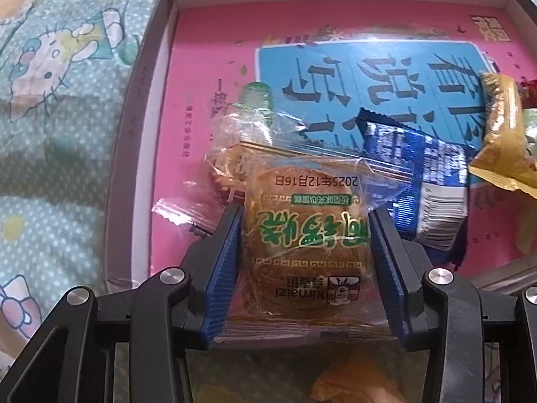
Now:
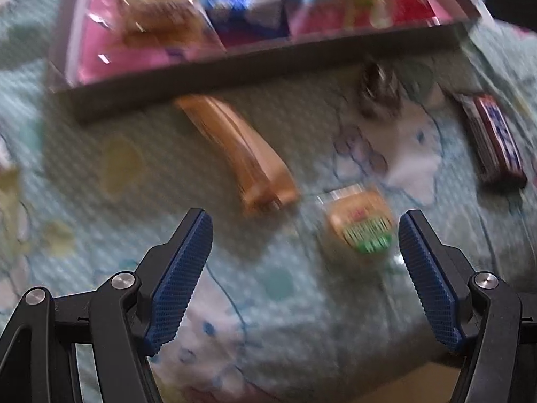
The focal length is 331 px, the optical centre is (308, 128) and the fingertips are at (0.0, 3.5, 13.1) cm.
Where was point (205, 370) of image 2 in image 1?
out of view
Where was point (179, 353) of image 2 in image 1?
out of view
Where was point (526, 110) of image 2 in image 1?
out of view
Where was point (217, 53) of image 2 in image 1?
[380, 337]
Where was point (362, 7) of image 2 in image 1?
out of view
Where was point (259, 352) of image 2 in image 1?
out of view
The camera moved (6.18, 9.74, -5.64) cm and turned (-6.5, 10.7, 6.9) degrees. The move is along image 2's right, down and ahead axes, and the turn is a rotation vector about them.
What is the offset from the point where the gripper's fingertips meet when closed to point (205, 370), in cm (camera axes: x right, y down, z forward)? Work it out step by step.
Same point in image 1: out of view, so can't triangulate
Depth: about 11.9 cm
Right of the camera: about -4.9 cm
Down from the camera: about 11.4 cm
From the fingertips = (right, down, depth) - fingertips = (-4.9, 11.4, 11.9) - (0.0, 3.5, 13.1) = (-4.9, 7.9, -1.2) cm
If I closed now, would that point be between the fingertips? no
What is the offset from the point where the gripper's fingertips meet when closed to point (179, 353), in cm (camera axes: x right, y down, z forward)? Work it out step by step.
Same point in image 1: out of view, so can't triangulate
Depth: about 11.9 cm
Right of the camera: about -6.0 cm
Down from the camera: about 10.5 cm
From the fingertips = (right, down, depth) - fingertips = (-6.0, 10.5, 11.9) - (0.0, 3.5, 13.1) = (-6.0, 7.0, -1.2) cm
If I closed now, would that point be between the fingertips? no
